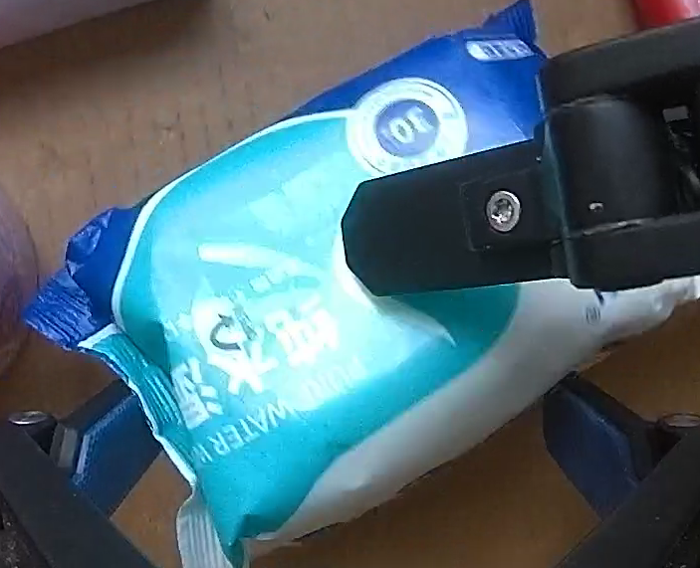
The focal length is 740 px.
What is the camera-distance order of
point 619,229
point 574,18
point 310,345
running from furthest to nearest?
point 574,18 > point 310,345 > point 619,229

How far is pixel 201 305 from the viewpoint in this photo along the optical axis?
0.119 metres

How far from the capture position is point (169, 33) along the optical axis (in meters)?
0.153

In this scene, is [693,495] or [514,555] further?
[514,555]

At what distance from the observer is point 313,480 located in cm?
11.5

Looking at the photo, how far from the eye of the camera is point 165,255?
0.398 ft

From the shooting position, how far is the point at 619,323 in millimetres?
127

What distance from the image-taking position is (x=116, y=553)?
0.237 feet

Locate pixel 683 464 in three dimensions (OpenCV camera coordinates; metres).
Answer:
(0.044, 0.025, 0.089)

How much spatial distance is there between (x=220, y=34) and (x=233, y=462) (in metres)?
0.092

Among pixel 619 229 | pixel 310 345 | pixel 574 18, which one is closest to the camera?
pixel 619 229

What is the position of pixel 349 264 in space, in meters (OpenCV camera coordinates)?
(0.000, -0.003, 0.116)

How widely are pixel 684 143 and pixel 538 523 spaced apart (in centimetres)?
12.4

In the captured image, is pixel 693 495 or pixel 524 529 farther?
pixel 524 529

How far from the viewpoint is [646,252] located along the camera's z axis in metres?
0.069

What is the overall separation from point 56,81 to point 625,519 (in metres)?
0.141

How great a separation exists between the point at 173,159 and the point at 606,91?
0.105 meters

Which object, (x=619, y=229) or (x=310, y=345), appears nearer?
(x=619, y=229)

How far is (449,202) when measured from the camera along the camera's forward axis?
96 mm

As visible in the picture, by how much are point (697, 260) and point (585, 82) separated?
2.2 centimetres

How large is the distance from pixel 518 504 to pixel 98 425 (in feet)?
0.341

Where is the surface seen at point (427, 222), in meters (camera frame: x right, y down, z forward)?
(0.010, -0.008, 0.100)

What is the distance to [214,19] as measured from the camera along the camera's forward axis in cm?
15.4
